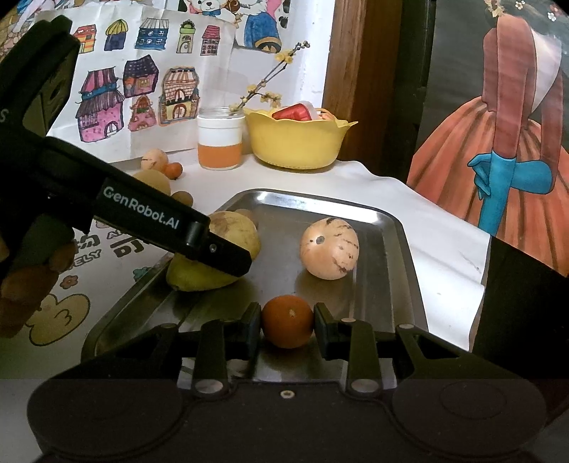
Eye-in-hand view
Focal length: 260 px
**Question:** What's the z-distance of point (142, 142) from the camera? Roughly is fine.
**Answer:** 37 centimetres

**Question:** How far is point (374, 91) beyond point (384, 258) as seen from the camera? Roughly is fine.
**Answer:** 30 centimetres

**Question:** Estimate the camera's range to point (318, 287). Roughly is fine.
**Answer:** 21 centimetres

